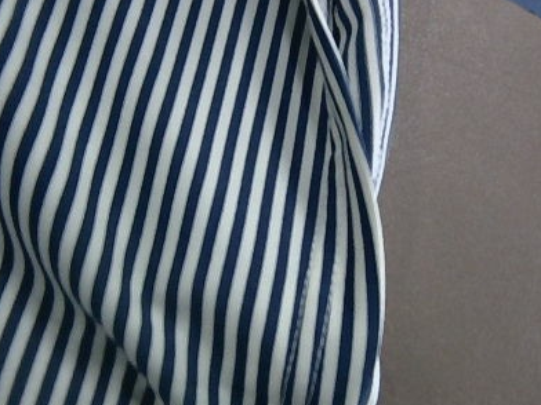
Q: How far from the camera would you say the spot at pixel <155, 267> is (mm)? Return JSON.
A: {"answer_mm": 163}
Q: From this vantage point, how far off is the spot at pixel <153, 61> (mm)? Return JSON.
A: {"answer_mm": 176}
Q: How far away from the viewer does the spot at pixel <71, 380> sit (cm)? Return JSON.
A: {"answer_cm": 15.5}
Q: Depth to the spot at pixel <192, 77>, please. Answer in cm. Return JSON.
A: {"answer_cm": 17.9}
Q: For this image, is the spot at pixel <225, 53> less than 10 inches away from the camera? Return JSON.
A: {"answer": true}
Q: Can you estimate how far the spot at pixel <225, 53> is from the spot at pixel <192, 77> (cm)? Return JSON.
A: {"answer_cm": 1.3}
